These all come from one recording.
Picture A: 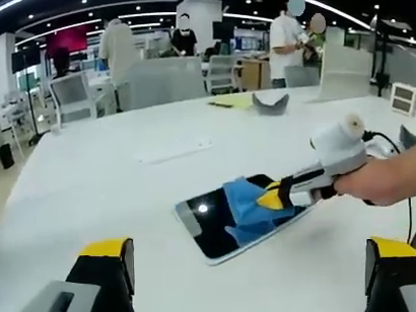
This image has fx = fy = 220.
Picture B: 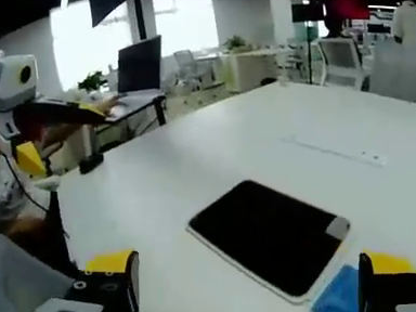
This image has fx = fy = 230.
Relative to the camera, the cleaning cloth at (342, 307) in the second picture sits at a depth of 184 mm.
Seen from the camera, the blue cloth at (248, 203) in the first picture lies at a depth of 344 mm.
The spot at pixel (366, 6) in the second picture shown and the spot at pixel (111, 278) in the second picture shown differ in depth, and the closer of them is the spot at pixel (111, 278) in the second picture shown.
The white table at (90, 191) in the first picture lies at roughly 489 mm from the camera.
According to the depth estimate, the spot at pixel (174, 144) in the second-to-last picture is 704 mm from the camera.
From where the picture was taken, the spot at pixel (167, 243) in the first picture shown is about 353 mm away.
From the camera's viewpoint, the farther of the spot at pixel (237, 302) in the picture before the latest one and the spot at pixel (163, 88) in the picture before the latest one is the spot at pixel (163, 88) in the picture before the latest one.
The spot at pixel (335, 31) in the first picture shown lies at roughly 4395 mm from the camera.
